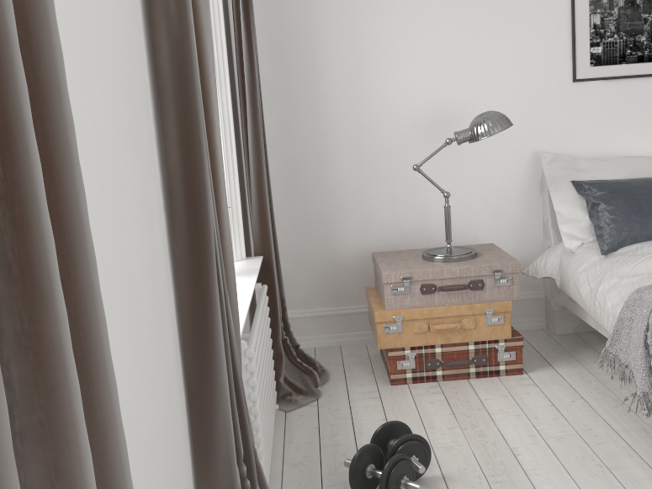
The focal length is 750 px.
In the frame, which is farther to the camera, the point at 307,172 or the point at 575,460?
the point at 307,172

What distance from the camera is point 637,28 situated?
3.98m

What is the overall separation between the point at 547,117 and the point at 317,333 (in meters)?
1.74

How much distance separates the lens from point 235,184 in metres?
3.31

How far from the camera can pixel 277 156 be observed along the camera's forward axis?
4049 mm

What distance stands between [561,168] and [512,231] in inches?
18.1

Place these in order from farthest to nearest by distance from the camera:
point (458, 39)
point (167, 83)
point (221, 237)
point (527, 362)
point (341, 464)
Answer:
point (458, 39), point (527, 362), point (341, 464), point (221, 237), point (167, 83)

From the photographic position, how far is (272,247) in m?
3.43

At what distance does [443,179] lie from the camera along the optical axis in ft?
13.4

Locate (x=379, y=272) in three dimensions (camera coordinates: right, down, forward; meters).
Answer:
(0.26, 0.13, 3.61)

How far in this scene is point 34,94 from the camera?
1.51 ft

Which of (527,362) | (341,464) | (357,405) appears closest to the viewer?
(341,464)

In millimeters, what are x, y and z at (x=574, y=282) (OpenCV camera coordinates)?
(1166, 177, 3492)

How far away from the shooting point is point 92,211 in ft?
3.61

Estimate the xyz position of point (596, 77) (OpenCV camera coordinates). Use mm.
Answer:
(1472, -910, 4018)

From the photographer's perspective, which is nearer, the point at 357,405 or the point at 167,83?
the point at 167,83

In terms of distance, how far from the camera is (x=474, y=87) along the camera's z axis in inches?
158

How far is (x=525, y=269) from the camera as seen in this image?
399cm

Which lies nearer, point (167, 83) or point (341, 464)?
point (167, 83)

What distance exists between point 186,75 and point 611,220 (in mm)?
2547

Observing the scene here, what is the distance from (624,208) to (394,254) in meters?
1.14

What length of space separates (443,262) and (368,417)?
2.76ft

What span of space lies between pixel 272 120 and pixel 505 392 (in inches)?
72.7
